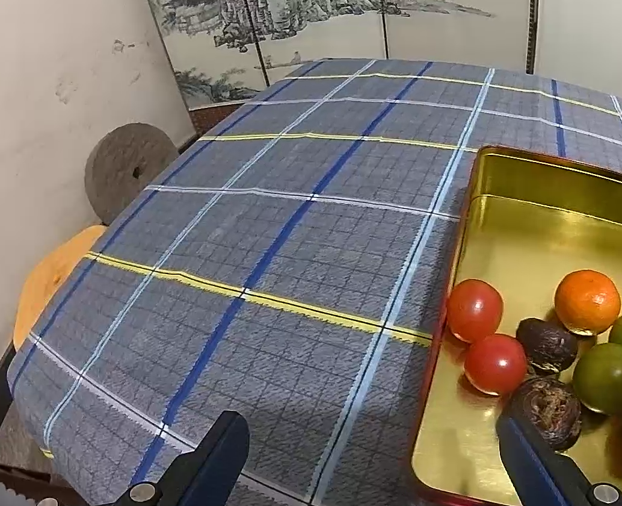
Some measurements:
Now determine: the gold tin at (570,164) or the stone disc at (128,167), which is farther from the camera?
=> the stone disc
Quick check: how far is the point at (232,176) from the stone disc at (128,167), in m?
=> 1.273 m
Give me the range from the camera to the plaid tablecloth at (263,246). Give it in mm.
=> 288 mm
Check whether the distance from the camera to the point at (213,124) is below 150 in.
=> yes
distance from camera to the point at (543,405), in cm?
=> 12.7 cm
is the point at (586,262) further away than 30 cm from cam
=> no
